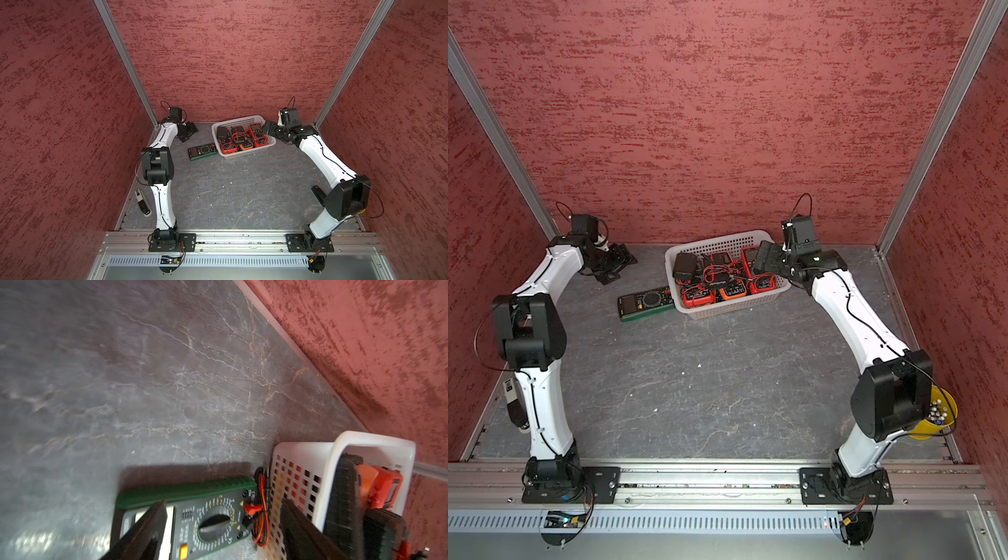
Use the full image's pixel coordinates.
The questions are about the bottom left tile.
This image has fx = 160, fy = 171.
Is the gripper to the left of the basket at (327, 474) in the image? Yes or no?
Yes.
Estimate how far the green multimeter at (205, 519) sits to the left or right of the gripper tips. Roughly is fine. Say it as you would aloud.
Two centimetres to the left.
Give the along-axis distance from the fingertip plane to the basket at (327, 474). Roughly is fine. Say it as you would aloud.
Five centimetres.
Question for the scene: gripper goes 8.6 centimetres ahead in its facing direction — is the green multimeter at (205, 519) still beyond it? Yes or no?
No.
